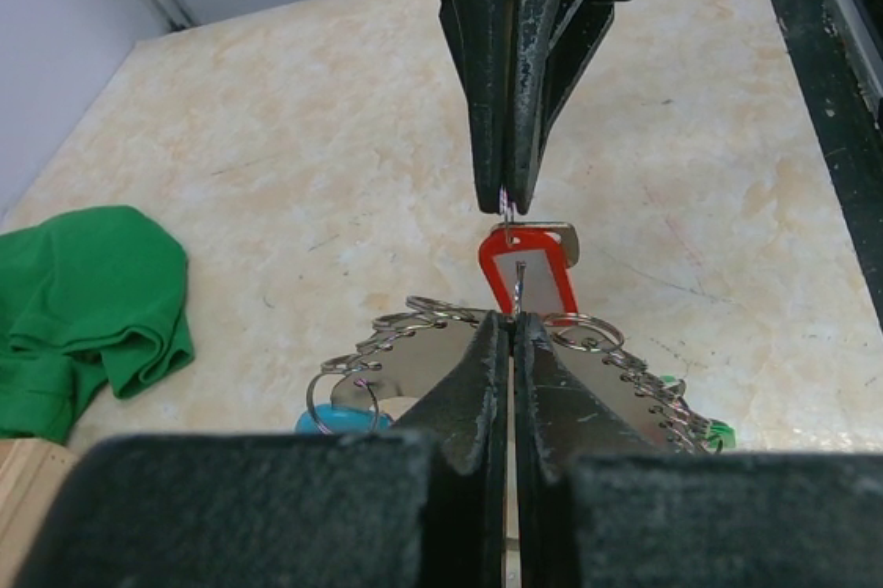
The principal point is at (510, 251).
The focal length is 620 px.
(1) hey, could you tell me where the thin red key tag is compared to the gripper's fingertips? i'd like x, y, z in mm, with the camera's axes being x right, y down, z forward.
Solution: (8, -20, 5)
